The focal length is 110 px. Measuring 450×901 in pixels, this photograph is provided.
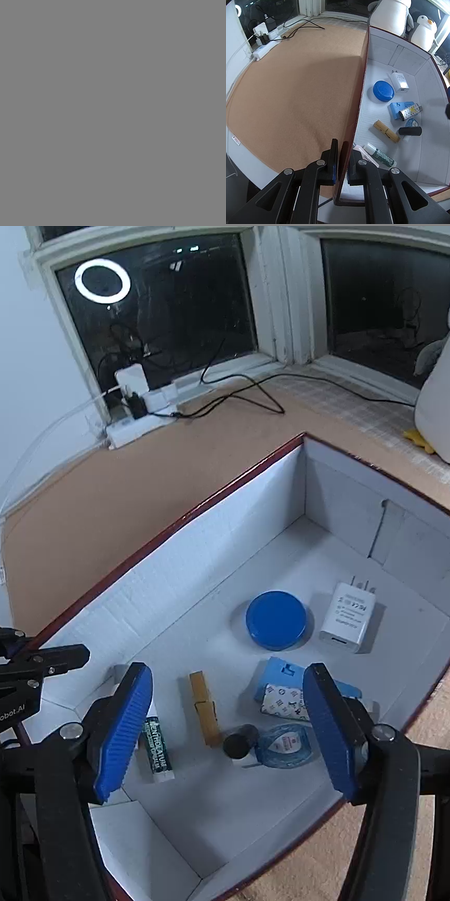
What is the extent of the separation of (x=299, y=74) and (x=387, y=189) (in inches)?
10.39

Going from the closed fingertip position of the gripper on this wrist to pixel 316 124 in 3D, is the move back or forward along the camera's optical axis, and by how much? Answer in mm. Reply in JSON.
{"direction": "forward", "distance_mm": 60}

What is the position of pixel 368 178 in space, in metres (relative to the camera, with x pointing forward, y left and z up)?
(0.059, -0.020, -0.044)

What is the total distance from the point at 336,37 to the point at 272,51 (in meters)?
0.23

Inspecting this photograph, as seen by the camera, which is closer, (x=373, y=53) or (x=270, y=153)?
(x=270, y=153)

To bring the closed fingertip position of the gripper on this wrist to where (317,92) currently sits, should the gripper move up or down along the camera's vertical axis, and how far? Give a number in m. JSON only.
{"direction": "up", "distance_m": 0.078}

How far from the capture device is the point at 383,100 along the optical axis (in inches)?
8.26

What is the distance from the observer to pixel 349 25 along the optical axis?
37.1 centimetres

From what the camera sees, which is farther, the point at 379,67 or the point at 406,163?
the point at 379,67

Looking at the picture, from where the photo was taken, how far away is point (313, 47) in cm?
27.7

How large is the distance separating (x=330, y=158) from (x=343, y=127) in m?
0.11

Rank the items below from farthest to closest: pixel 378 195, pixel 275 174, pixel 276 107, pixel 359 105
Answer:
pixel 276 107 → pixel 275 174 → pixel 359 105 → pixel 378 195

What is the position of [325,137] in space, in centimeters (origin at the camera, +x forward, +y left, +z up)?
(18.2, 2.2, -4.4)

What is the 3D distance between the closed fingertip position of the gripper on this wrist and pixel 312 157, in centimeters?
7.2

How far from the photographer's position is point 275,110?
19.5 centimetres

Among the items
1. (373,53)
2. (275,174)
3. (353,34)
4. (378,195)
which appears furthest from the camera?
(353,34)

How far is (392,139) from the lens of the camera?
6.91 inches

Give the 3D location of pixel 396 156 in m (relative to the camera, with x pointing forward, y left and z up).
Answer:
(0.172, -0.115, -0.087)

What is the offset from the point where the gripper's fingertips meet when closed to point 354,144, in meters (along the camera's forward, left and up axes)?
(0.047, -0.024, -0.017)

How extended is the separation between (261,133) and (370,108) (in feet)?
0.76

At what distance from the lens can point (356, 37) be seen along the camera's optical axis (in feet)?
1.04

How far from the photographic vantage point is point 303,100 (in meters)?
0.21

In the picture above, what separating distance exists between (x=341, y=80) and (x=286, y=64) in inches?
6.39

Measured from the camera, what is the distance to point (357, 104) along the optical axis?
9.9cm

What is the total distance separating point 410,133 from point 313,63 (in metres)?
0.27

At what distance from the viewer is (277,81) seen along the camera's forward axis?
0.22 meters

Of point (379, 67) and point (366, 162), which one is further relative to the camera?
point (379, 67)
